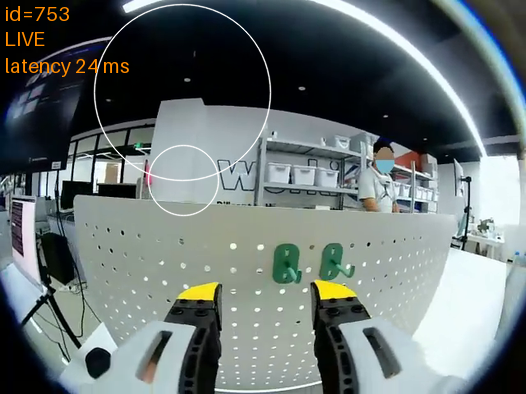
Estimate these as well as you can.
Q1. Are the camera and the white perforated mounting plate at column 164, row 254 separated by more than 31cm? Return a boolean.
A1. False

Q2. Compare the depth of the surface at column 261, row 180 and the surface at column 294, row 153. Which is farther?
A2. The surface at column 294, row 153.

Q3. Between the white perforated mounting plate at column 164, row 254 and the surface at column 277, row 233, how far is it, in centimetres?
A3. 11.7cm.

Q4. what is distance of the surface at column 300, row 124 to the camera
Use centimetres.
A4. 270.3cm.

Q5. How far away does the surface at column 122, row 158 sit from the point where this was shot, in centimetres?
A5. 273.5cm.

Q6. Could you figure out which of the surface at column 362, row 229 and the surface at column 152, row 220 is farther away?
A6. The surface at column 362, row 229.

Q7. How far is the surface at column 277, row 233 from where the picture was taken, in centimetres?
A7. 16.2cm.

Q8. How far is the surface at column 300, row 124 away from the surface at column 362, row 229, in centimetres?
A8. 291.1cm.

